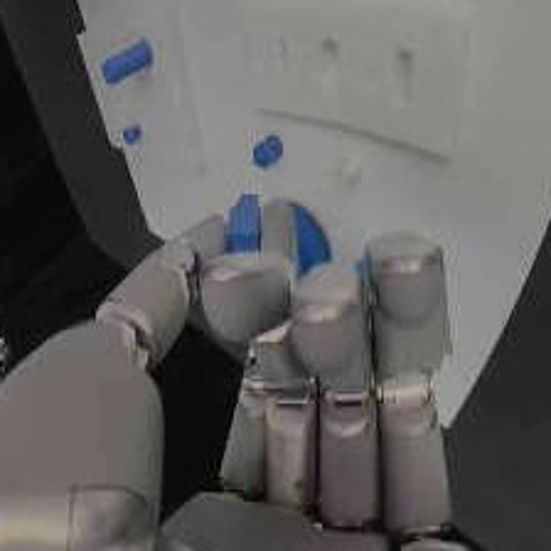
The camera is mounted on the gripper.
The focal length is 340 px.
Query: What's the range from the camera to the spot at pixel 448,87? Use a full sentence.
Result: From the viewpoint of this photo, the spot at pixel 448,87 is 12.6 centimetres away.
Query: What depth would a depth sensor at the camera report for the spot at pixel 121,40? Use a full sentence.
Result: The distance from the camera to the spot at pixel 121,40 is 23.2 centimetres.
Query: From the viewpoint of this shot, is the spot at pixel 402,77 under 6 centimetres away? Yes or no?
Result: No
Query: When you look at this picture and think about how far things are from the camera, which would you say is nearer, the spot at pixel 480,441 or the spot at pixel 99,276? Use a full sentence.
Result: Measured from the camera, the closer of the spot at pixel 480,441 and the spot at pixel 99,276 is the spot at pixel 480,441.
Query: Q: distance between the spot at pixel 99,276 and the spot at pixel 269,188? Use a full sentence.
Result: A string stretched from the spot at pixel 99,276 to the spot at pixel 269,188 would measure 98.5 centimetres.
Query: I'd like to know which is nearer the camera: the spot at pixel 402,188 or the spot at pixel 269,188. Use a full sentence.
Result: Looking at the spot at pixel 402,188 and the spot at pixel 269,188, what sits nearer the lens is the spot at pixel 402,188.
